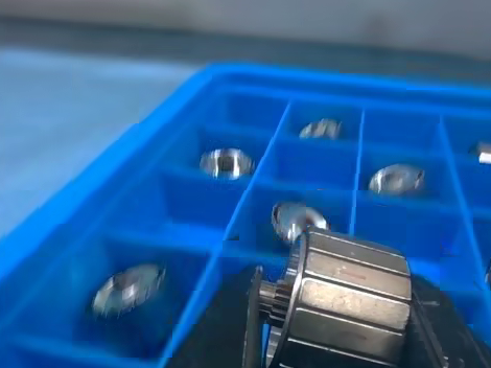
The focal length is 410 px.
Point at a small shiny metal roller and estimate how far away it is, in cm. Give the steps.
Pixel: (291, 219)
Opposite edges: (273, 228), (316, 211)
Apparent span = sqrt((316 - 273)^2 + (228 - 211)^2) = 46 px
True span: about 2.1 cm
Distance = focal length * true span / apparent span = 410 * 2.1 / 46 = 18.7 cm
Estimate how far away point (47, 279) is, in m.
0.131
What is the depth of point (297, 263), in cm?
8.4
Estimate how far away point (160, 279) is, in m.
0.153
